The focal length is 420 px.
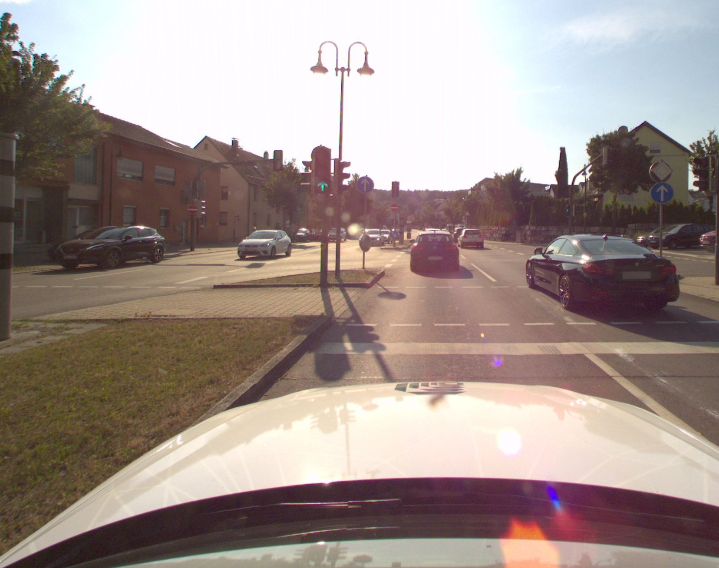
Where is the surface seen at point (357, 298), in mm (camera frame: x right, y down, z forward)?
(32, 283, 9228)

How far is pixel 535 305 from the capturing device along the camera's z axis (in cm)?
780

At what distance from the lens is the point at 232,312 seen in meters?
8.11

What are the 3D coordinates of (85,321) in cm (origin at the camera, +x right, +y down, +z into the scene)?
(-415, 51, 742)

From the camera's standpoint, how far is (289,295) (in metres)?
9.97

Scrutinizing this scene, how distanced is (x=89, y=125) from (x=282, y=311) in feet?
50.2

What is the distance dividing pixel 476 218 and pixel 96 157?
4754 centimetres

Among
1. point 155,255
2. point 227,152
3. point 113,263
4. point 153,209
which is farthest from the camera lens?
point 227,152

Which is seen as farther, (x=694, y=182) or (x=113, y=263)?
(x=113, y=263)

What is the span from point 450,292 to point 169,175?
2970 centimetres

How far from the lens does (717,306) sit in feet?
23.0

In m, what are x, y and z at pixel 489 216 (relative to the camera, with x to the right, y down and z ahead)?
(17.34, -8.72, 53.15)

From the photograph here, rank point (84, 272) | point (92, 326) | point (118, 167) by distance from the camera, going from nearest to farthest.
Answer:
point (92, 326) → point (84, 272) → point (118, 167)

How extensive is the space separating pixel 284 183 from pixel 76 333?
38523 mm

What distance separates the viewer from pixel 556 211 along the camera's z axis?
36.0 metres

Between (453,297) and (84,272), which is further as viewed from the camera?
(84,272)

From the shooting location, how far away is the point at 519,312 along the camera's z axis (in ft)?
24.2

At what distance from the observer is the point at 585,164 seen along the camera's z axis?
32.9 meters

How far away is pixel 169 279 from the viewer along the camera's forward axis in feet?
45.7

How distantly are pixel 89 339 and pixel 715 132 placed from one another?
48402mm

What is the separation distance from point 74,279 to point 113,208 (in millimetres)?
16086

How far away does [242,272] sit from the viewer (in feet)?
51.3

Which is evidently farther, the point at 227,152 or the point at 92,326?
the point at 227,152
